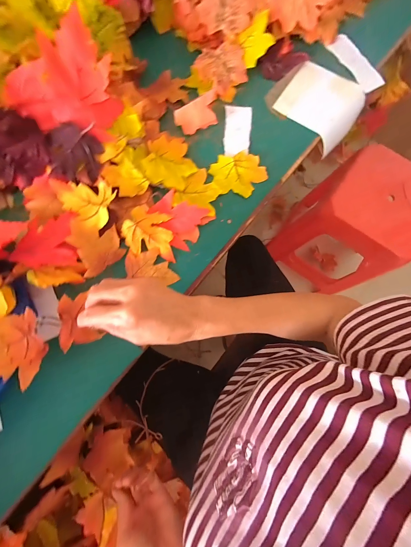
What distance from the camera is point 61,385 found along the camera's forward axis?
372mm

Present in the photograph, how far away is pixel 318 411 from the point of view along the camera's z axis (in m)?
0.195

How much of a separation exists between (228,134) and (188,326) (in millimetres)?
352

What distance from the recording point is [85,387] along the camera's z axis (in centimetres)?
41.6

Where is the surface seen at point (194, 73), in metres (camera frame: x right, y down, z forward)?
(-0.020, -0.373, 0.421)

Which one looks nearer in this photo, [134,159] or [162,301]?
[162,301]

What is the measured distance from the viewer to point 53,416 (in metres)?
0.355

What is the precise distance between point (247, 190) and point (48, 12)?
0.374 meters

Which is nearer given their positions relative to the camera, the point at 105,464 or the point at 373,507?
the point at 373,507

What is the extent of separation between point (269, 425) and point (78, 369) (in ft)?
1.140

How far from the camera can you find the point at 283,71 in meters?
0.440

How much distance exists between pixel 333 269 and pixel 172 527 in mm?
1101

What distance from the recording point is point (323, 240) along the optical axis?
3.572 ft

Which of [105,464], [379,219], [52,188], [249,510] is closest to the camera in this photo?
[249,510]

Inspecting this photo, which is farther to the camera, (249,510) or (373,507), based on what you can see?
(249,510)

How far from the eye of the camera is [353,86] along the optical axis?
0.439 metres

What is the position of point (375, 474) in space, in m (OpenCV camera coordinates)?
(0.107, 0.127, 0.143)

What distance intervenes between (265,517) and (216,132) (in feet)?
1.640

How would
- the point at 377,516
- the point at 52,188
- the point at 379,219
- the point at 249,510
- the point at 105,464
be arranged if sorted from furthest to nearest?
the point at 379,219, the point at 105,464, the point at 52,188, the point at 249,510, the point at 377,516

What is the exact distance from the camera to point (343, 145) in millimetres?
1140

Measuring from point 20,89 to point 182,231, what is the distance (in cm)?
28.6

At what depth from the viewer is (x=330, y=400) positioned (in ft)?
0.633

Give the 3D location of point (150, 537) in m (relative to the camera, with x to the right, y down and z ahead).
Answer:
(-0.065, 0.312, 0.267)
